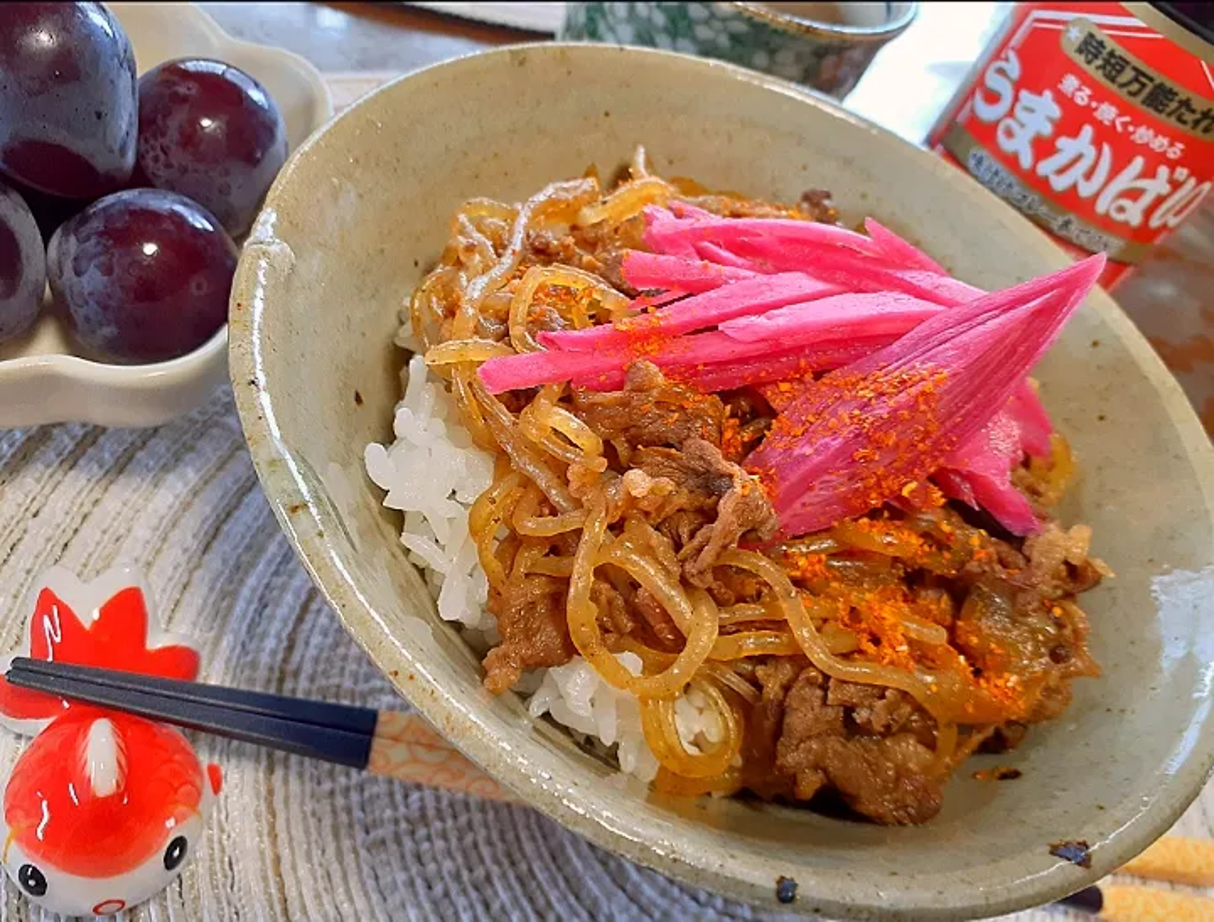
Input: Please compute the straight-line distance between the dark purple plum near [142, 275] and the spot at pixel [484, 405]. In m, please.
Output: 0.081
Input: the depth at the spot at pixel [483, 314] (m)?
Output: 0.278
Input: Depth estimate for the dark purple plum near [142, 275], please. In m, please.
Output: 0.280
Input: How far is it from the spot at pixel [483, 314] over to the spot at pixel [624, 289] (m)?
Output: 0.032
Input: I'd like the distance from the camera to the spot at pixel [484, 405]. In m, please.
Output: 0.268
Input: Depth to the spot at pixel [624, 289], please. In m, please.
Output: 0.285
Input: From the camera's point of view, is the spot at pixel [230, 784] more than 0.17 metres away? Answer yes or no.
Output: Yes.
